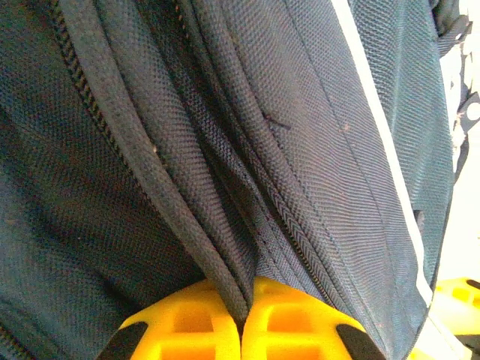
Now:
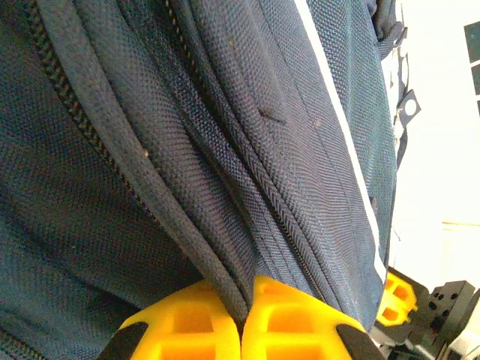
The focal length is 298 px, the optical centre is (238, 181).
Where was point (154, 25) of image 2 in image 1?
moved
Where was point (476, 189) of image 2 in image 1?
out of view
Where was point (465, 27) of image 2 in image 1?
out of view
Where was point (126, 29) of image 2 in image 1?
moved
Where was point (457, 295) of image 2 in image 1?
out of view
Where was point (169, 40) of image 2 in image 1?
moved
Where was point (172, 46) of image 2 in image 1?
moved
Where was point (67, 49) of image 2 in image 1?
moved
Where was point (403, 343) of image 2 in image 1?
out of view
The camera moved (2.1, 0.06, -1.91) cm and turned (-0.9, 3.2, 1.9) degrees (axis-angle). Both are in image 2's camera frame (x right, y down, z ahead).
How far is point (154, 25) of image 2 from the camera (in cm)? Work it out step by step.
Same point in image 1: it moved, so can't triangulate
Estimated depth ≈ 5.9 cm
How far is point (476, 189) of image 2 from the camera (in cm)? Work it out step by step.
Same point in image 1: out of view, so can't triangulate
Estimated depth ≈ 69.2 cm
